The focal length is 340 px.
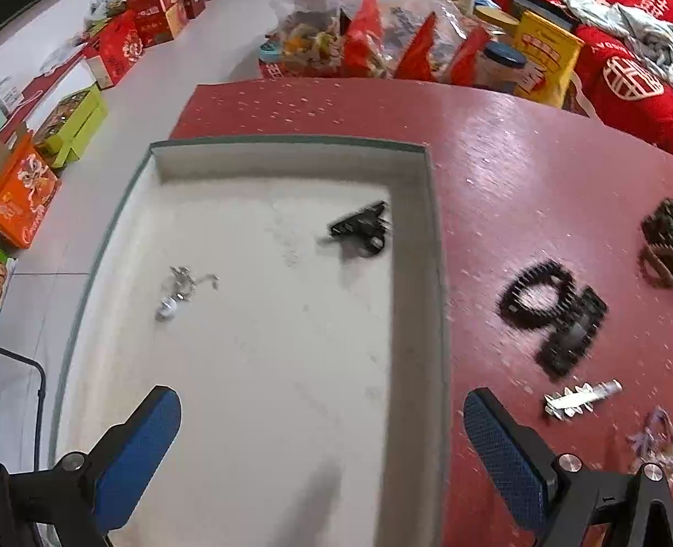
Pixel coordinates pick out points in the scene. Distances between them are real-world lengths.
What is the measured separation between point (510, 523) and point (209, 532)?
0.567 ft

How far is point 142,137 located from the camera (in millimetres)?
1135

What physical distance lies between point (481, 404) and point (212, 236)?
194 millimetres

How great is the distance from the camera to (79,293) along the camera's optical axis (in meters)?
0.816

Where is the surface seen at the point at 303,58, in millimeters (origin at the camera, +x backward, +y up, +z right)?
(-578, 427, -61)

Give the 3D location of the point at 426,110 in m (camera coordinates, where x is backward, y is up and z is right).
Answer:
(-0.296, 0.158, 0.088)

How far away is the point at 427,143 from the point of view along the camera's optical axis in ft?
0.899

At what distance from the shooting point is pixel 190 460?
15.5cm

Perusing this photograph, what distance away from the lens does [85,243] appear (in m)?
0.902

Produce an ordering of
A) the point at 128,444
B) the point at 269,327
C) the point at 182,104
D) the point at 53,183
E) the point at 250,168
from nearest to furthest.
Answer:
the point at 128,444 → the point at 269,327 → the point at 250,168 → the point at 53,183 → the point at 182,104

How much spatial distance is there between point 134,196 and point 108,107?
5.457 feet

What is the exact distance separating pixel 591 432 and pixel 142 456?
9.77 inches

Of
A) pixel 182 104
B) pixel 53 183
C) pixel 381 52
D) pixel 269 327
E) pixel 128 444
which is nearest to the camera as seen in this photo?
pixel 128 444

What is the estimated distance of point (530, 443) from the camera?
0.072 meters

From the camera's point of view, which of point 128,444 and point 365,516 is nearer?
point 128,444

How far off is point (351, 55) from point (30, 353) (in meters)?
1.172

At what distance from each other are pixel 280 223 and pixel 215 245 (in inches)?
1.80

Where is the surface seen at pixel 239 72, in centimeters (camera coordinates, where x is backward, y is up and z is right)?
(-133.5, 93.7, -43.6)

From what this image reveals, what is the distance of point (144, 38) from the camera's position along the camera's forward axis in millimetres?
1558

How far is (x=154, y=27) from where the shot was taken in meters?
1.517

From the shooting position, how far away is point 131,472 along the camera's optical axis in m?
0.065

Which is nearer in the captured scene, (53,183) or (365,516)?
(365,516)
